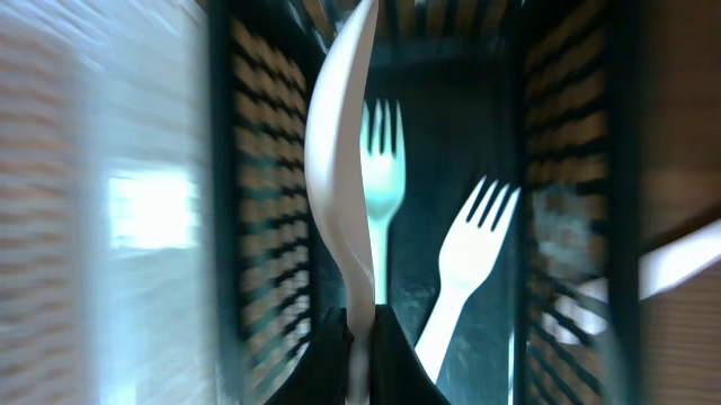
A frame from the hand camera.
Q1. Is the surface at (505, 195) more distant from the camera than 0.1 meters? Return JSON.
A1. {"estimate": true}

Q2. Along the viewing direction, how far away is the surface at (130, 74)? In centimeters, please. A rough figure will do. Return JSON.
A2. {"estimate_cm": 21}

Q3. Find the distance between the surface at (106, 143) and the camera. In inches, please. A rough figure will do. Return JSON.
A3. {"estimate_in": 8}

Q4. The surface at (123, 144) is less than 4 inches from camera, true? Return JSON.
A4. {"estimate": false}

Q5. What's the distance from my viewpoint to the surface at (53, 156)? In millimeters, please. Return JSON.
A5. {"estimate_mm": 220}

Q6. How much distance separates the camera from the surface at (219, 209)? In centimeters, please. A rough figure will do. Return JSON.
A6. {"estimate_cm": 12}

